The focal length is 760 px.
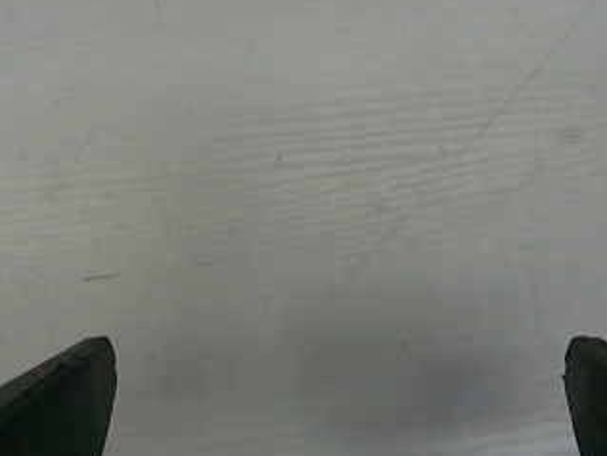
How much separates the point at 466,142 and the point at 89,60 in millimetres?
119

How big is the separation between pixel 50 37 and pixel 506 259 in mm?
157

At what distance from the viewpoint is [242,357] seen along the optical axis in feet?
0.756

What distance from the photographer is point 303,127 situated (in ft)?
0.757

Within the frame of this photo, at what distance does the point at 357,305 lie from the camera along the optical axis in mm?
227

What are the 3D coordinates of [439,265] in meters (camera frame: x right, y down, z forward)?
(0.041, 0.011, 0.225)

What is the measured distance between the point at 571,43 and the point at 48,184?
166mm

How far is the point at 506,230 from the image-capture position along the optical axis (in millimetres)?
223

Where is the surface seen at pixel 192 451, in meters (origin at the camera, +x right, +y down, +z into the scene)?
(-0.034, 0.068, 0.231)

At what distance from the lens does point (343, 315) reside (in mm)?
227

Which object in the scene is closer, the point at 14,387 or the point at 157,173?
the point at 14,387

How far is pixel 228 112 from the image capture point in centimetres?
23.4

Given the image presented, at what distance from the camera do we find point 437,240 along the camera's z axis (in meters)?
0.225

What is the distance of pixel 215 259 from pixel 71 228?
0.046m

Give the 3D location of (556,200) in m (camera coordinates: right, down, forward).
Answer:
(0.076, -0.008, 0.221)

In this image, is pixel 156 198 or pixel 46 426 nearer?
pixel 46 426

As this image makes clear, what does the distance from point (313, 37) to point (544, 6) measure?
70 millimetres

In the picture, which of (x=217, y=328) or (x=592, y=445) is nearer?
(x=592, y=445)

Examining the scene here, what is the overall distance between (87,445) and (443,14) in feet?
0.525

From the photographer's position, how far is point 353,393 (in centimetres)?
22.6

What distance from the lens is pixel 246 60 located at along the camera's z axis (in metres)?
0.234
